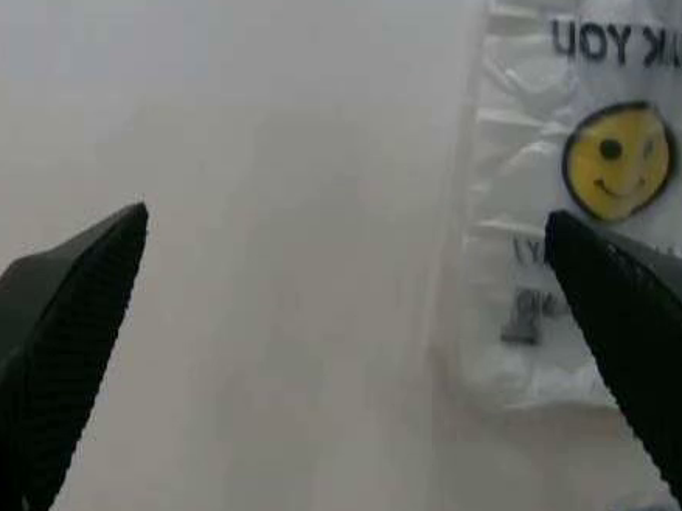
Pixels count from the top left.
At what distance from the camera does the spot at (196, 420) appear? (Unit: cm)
52.3 cm
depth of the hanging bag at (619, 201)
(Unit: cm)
49.1 cm
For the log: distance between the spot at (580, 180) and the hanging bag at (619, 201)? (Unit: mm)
45 mm
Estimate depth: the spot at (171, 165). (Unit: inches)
18.2 in
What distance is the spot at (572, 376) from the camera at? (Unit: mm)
521 mm
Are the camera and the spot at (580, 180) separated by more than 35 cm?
yes
